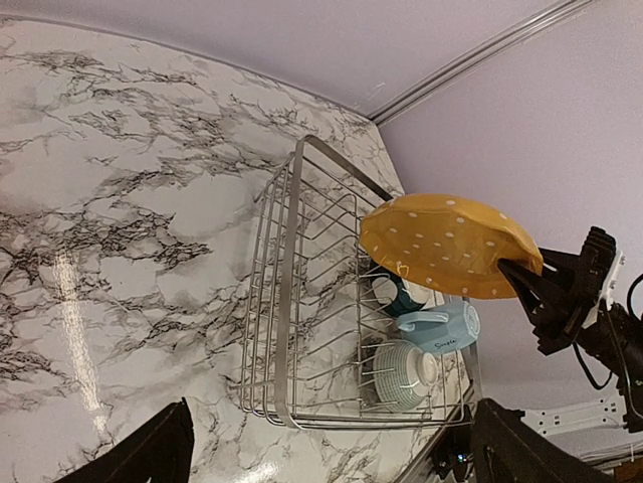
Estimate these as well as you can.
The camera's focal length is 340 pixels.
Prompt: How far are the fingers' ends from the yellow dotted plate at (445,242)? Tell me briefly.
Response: Approximately 25.2 centimeters.

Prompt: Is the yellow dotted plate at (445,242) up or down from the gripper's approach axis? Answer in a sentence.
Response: You'd move down.

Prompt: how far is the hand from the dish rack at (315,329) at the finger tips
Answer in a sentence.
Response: It measures 33.8 centimeters.

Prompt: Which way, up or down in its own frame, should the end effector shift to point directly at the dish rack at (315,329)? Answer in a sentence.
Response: It's down in the gripper's frame.

